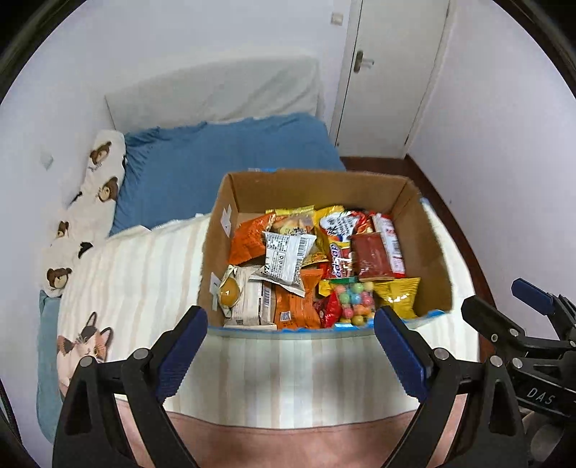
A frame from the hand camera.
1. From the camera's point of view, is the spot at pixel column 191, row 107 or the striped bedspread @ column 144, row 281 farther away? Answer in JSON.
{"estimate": "spot at pixel column 191, row 107"}
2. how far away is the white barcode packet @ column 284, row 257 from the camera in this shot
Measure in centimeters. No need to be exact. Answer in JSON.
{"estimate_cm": 33}
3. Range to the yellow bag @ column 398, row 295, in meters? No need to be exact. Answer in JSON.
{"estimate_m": 0.31}
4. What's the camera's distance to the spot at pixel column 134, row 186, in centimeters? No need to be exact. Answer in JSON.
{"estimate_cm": 92}
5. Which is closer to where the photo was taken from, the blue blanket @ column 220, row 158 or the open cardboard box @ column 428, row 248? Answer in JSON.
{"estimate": "open cardboard box"}
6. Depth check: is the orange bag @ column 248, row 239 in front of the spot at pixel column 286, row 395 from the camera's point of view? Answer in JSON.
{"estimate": false}
